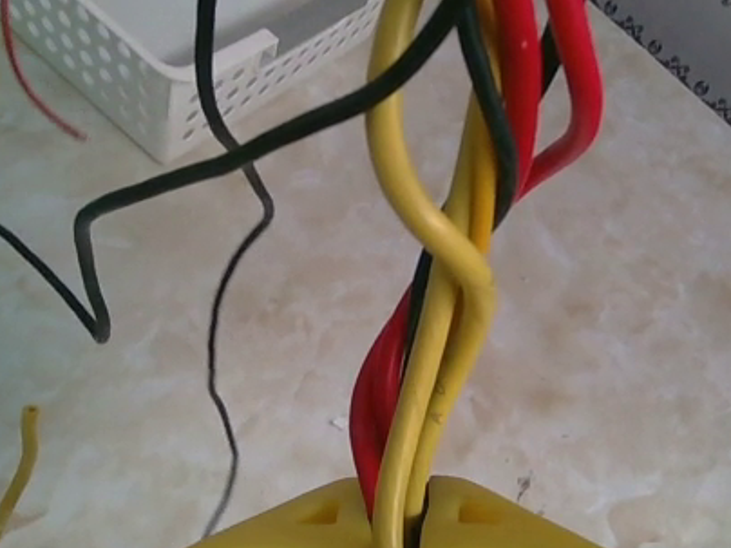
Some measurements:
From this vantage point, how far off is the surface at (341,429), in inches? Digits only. 13.9
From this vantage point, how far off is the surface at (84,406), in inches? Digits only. 12.8
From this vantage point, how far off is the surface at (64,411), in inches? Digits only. 12.7
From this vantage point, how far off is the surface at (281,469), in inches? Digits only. 13.2
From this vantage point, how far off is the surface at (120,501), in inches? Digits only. 12.2
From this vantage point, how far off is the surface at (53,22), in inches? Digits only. 14.7
